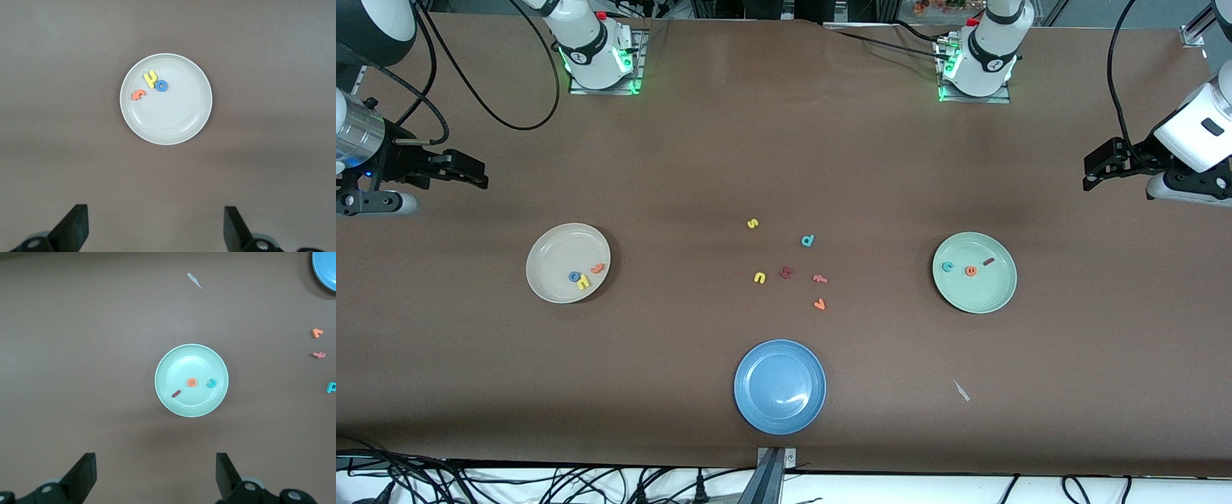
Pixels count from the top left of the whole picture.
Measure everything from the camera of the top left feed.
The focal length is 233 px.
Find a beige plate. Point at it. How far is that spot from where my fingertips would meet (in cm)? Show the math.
Where the fingertips would meet: pixel (158, 210), depth ≈ 16.4 cm
Beige plate: pixel (172, 116), depth ≈ 52.5 cm
Forward = object depth - fingertip depth = 52.5 - 16.4 = 36.1 cm
Right of the fingertips ≈ 0.8 cm
Down from the fingertips ≈ -8.1 cm
Distance = √(forward² + right² + down²) = √(36.1² + 0.8² + (-8.1)²) = 37.0 cm
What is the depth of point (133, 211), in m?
0.592
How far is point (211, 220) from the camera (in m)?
0.595
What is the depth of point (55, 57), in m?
0.499
